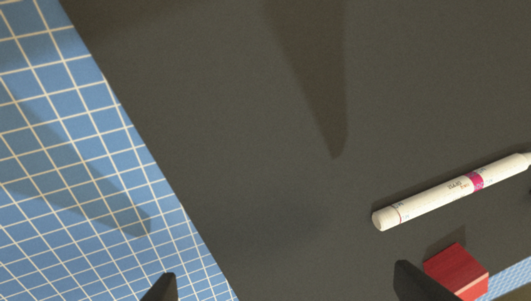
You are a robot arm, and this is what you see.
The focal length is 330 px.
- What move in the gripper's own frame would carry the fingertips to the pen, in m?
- 0.093 m to the right / 0.015 m up / 0.051 m forward
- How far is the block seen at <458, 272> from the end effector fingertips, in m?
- 0.149 m
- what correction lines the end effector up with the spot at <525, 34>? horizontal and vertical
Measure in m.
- 0.107 m to the right / 0.093 m up
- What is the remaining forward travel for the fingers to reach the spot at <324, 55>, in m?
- 0.010 m
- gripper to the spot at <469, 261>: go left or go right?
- Right
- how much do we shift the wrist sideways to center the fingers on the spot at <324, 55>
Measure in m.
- 0.013 m to the right
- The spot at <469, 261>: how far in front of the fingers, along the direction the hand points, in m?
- 0.074 m
